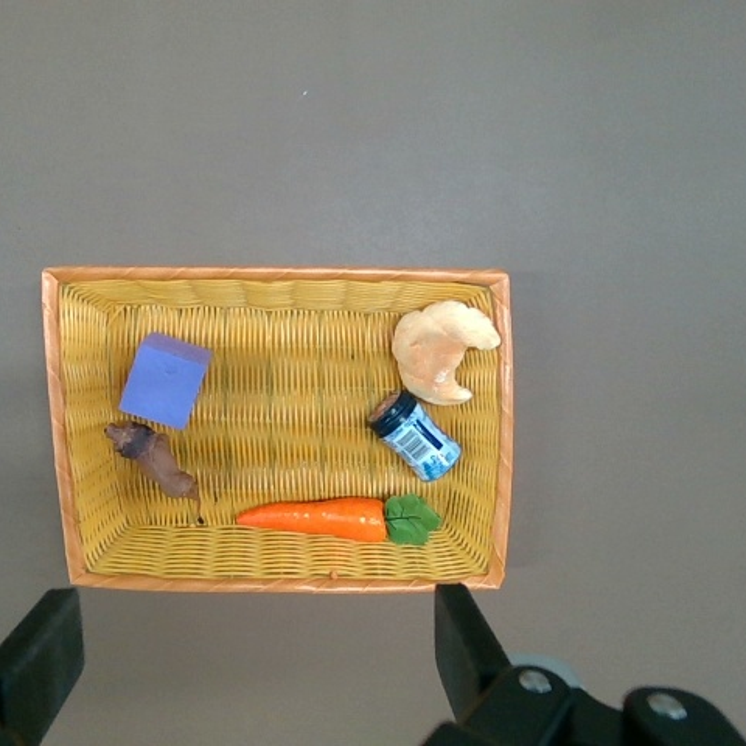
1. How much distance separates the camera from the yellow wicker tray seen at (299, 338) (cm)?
57.0
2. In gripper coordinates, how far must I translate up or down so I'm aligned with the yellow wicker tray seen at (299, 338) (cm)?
4.8 up
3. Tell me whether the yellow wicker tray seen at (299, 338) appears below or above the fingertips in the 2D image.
Above.
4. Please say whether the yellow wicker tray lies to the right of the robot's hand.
Yep.
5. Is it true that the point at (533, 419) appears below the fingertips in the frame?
Nope.
